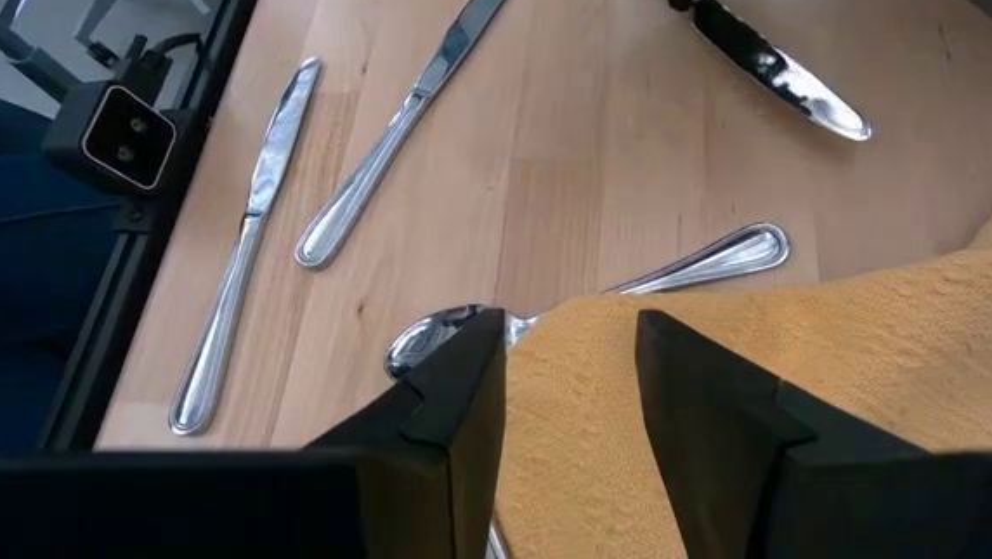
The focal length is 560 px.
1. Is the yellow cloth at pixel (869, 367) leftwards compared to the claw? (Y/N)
N.
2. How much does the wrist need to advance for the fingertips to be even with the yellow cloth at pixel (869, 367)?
About 7.2 cm.
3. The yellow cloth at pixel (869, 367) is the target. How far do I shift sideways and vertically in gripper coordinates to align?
11.2 cm right and 5.3 cm down.
